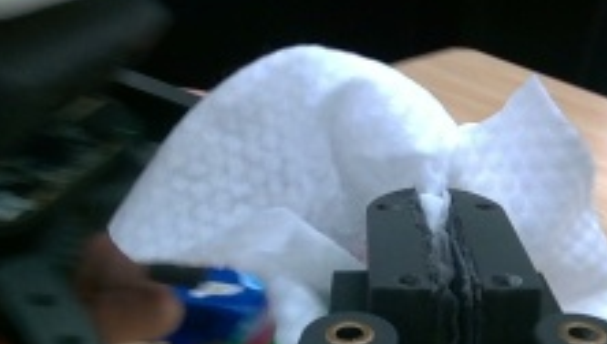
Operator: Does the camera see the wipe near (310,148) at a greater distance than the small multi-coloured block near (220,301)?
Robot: Nope
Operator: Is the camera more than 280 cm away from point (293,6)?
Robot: Nope
